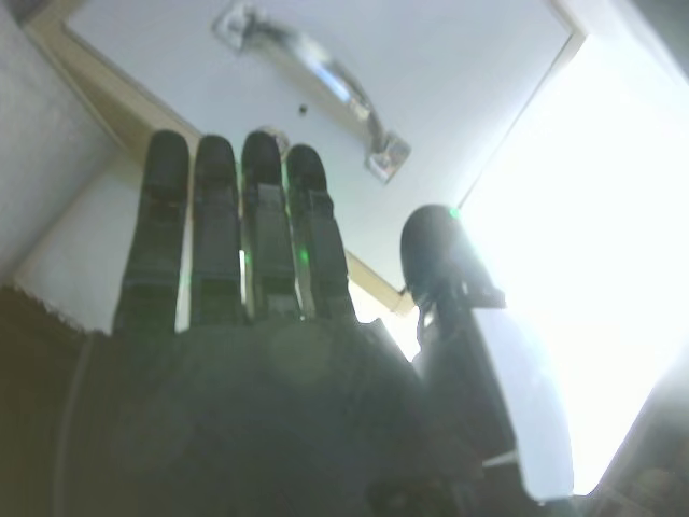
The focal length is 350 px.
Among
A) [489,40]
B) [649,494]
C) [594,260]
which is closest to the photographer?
[489,40]

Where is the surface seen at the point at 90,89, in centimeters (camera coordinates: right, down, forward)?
(-15.2, -11.2, 19.4)

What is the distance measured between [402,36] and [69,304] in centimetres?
38.2

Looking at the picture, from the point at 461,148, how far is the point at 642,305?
48.3 centimetres

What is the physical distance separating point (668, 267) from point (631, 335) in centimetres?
13.0

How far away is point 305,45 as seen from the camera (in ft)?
0.640

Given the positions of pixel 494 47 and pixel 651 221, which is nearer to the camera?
pixel 494 47

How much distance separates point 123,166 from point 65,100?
0.388ft

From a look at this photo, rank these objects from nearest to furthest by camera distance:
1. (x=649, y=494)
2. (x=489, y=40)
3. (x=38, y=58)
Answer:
(x=38, y=58) < (x=489, y=40) < (x=649, y=494)

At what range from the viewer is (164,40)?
189 mm

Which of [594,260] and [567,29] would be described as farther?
[594,260]

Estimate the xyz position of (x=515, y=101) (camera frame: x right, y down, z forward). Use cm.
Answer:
(13.4, -13.9, 26.5)

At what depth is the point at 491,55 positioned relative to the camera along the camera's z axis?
258mm

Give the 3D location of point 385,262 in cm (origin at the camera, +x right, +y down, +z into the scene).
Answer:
(2.7, -1.1, 23.5)

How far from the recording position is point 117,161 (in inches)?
13.33

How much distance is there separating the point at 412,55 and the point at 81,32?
204 mm

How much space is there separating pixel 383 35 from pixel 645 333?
0.591m

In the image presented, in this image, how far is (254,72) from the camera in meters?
0.206

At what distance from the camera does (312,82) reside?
210 mm

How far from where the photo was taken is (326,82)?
205 mm

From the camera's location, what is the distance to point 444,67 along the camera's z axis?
0.811ft

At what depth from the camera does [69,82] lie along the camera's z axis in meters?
0.209
